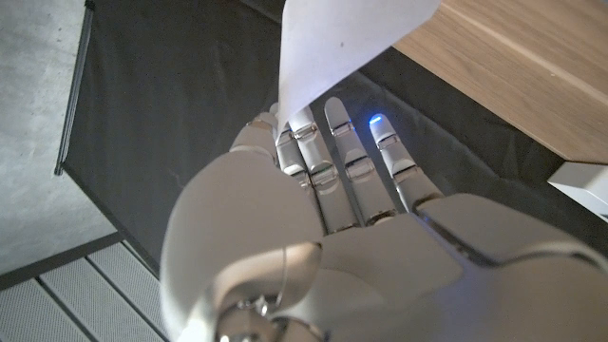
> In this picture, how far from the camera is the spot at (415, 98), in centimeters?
41.8
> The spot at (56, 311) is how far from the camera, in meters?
0.864
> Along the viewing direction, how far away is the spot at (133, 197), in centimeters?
63.3
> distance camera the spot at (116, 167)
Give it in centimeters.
64.4
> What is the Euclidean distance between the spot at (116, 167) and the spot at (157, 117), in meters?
0.223
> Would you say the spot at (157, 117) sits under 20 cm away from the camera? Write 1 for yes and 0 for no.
0
